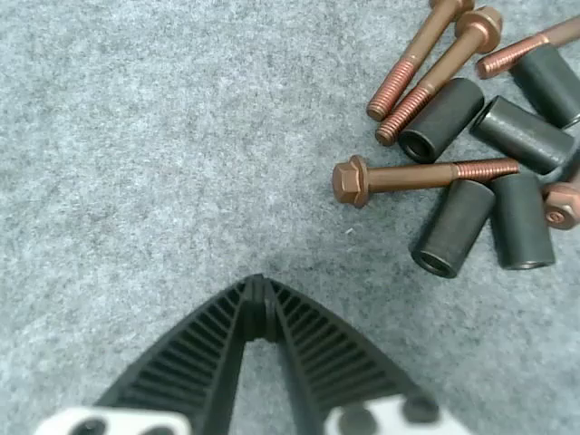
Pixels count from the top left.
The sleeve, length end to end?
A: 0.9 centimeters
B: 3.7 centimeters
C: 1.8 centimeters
B
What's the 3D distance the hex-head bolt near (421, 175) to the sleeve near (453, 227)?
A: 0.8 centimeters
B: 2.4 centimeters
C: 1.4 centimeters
B
